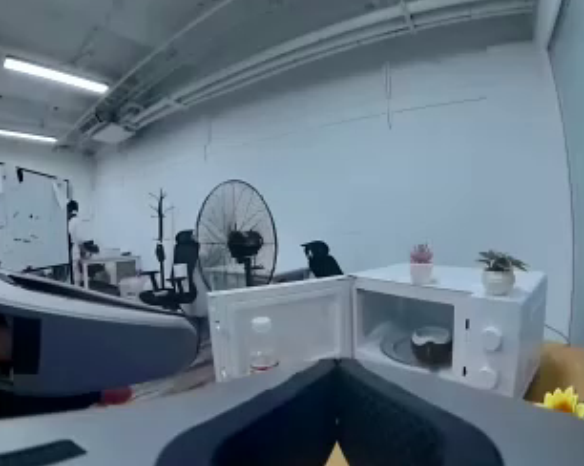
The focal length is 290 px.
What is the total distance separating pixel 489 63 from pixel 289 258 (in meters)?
2.607

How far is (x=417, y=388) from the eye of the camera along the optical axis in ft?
0.264

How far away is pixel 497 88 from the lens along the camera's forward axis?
1778 mm

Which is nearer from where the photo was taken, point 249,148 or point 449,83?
point 449,83

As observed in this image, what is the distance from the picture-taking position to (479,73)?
1862mm

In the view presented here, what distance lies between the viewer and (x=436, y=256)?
208.2cm

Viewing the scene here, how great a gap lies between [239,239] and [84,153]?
5598 mm

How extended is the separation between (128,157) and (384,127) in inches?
189.59

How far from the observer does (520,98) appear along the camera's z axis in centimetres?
166.3

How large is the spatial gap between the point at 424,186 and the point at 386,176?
0.352m

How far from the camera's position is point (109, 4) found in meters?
2.371

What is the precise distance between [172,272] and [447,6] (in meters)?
3.763

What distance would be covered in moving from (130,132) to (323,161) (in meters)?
3.474

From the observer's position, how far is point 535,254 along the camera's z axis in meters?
1.611

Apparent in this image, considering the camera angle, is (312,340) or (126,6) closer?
(312,340)

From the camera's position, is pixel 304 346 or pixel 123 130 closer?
pixel 304 346

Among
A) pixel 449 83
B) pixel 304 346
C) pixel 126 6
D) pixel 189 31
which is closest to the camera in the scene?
pixel 304 346

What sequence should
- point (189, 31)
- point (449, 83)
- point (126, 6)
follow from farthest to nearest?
1. point (189, 31)
2. point (126, 6)
3. point (449, 83)

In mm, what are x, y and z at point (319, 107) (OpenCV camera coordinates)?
(258, -1282, 2782)

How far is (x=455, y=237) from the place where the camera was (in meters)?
1.990

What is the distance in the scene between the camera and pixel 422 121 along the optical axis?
2.170 meters

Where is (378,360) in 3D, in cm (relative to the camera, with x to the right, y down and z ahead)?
(21.2, 32.7, 67.8)

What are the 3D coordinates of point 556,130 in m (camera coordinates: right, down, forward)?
(1.912, -0.745, 1.490)
